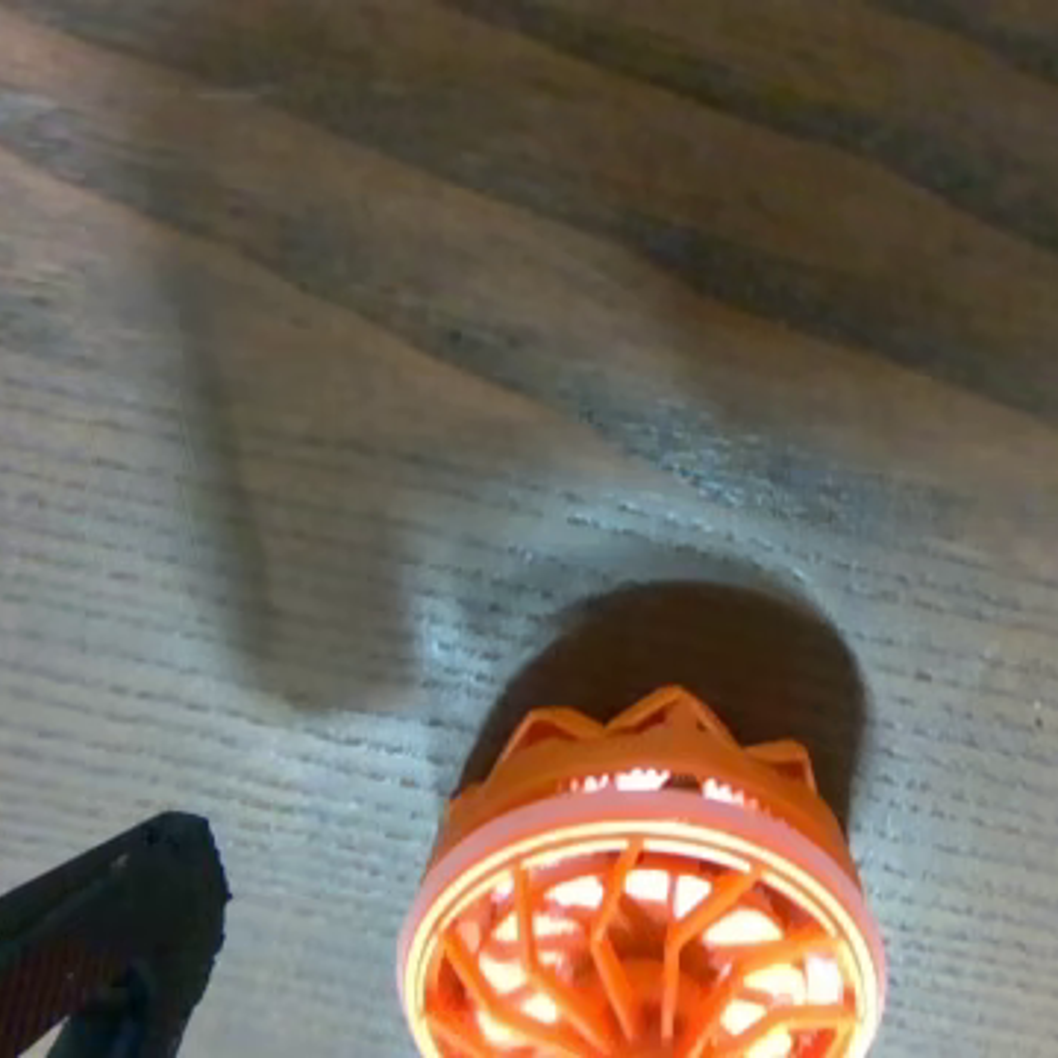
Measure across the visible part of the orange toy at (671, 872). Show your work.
Real size ≈ 4.3 cm
Edge pixels: (430, 872), (850, 872)
Size in pixels = 850 - 430 = 420 px
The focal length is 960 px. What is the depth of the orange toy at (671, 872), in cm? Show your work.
Distance = focal length * real size / size in pixels = 960 * 4.3 / 420 = 9.8 cm
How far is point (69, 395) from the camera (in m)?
0.099
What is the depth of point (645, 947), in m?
0.094
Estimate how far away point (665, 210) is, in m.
0.092
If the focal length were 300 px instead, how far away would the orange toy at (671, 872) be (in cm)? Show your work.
Distance = focal length * real size / size in pixels = 300 * 4.3 / 420 = 3.1 cm
